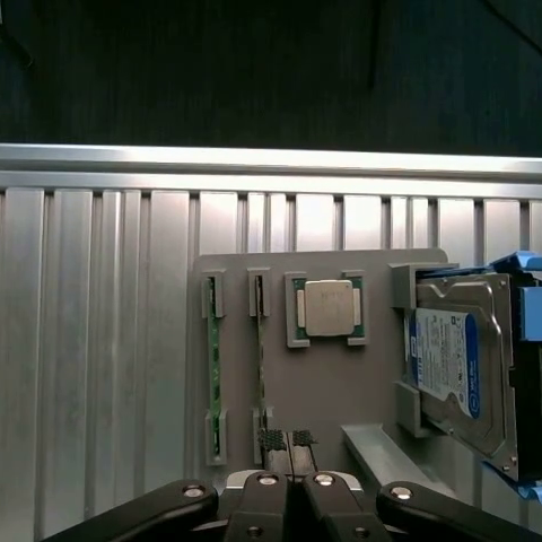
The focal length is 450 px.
Planning a pinch grasp: is the square silver processor located at (x=329, y=298) narrower than the 7 cm finger gap?
Yes.
What's the range from the camera to the square silver processor located at (x=329, y=298)?
34.5 cm.
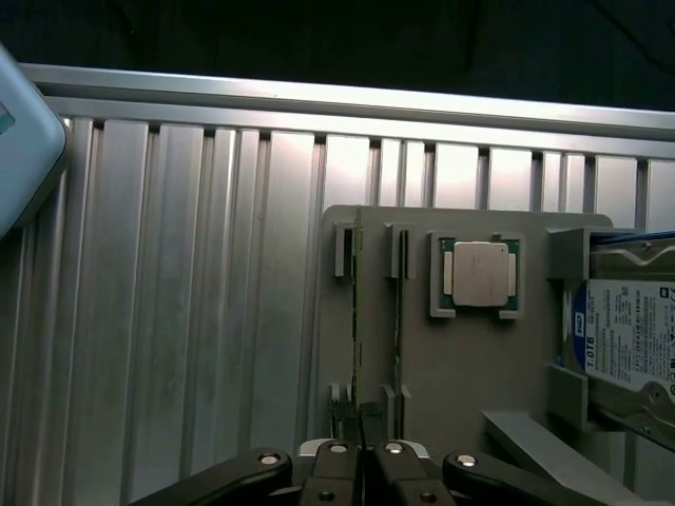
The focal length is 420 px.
Planning a pinch grasp: is the square silver processor chip narrower than the 2.1 cm finger gap?
No.
What's the range from the camera to the small grey bracket located at (x=399, y=231)?
26.4 cm.
